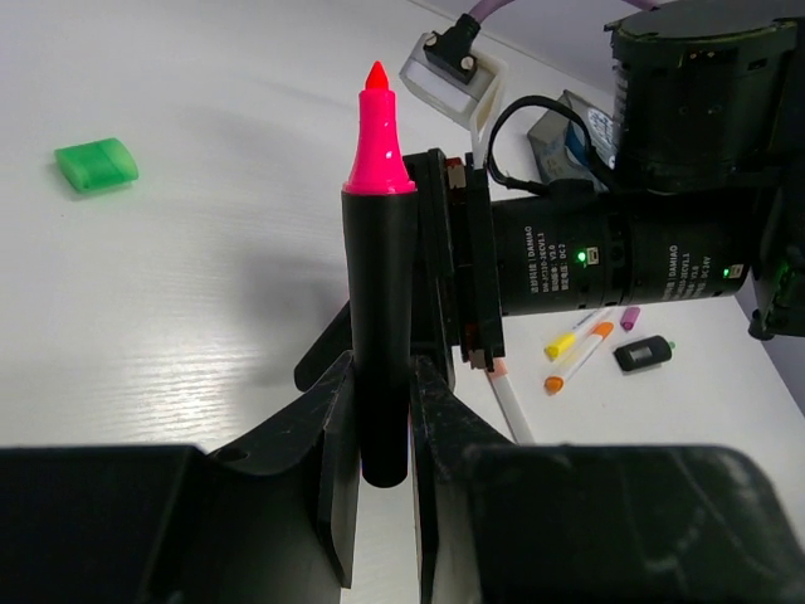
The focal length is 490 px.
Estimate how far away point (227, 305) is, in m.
0.272
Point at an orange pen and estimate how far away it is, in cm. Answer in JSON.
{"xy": [576, 363], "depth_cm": 40.9}
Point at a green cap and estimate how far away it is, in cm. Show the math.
Position in the image: (96, 164)
Endpoints: (91, 142), (103, 192)
Size in the image = sqrt((103 - 91)^2 + (192 - 142)^2) = 51 px
True size ≈ 2.7 cm
Depth = focal length * true size / size in the image = 490 * 2.7 / 51 = 25.9 cm
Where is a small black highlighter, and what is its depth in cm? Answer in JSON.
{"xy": [643, 354], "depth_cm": 46.0}
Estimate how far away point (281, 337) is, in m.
0.280
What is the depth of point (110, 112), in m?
0.287
